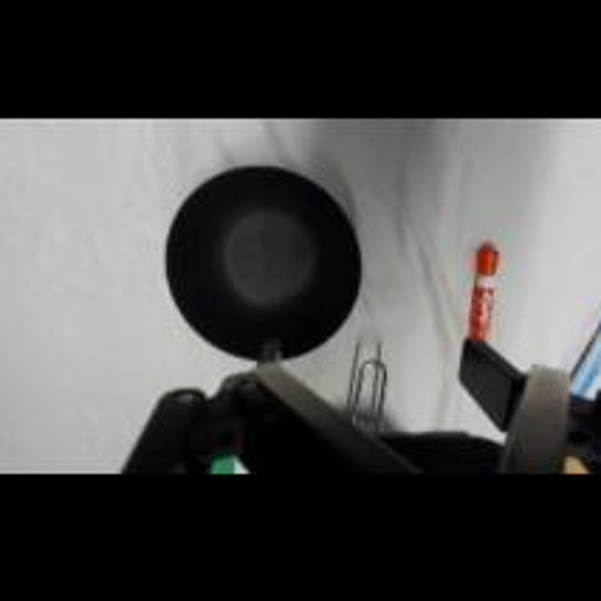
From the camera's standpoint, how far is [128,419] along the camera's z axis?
428 mm

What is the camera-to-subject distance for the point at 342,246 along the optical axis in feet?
1.065

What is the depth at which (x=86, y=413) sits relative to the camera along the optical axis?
429mm

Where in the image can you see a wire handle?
(371, 382)

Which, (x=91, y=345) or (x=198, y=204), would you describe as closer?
(x=198, y=204)

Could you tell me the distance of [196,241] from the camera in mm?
333

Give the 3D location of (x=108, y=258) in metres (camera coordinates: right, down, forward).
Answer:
(-0.208, -0.046, 0.372)

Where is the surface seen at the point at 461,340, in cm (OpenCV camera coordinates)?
(17.7, 4.4, 37.5)

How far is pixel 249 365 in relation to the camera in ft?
1.307

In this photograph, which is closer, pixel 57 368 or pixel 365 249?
pixel 365 249

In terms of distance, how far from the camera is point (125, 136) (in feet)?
1.104

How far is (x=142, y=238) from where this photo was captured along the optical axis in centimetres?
36.3

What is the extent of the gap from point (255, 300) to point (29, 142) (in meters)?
0.274

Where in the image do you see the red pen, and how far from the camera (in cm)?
(483,294), 34.8 cm

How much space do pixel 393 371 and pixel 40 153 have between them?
17.15 inches

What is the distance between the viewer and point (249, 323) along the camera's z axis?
0.364 m

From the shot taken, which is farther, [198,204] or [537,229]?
[537,229]

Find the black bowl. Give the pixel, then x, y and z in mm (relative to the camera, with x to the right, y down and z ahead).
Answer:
[263, 260], at (-38, -42, 359)

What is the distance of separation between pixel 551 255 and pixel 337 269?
0.726 ft

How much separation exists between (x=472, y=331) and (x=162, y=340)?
34.5 centimetres
